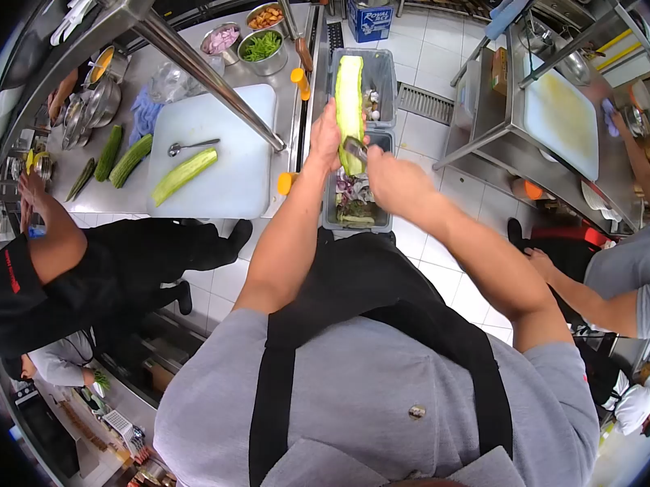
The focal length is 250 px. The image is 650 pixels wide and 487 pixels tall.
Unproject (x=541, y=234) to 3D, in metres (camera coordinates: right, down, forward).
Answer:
(1.424, -0.039, 1.185)

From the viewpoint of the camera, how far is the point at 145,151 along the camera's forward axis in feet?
1.921

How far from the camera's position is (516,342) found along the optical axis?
224mm

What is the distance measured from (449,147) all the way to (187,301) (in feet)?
6.326

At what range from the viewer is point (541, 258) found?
551 mm

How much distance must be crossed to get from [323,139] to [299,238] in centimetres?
16.3

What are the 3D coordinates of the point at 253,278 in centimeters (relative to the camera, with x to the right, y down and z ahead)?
(-10.4, 5.2, 34.9)

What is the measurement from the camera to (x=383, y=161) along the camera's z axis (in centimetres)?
33.9

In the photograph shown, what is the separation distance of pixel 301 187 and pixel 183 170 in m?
0.367

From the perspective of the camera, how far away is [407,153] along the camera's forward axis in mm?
1326

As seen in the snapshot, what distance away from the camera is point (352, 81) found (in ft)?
1.211

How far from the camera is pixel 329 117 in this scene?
1.218 feet

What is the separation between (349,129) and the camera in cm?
40.0

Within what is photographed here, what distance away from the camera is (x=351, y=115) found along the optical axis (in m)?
0.391

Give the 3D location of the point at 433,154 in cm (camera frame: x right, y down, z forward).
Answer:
(62.0, -51.2, 127.2)
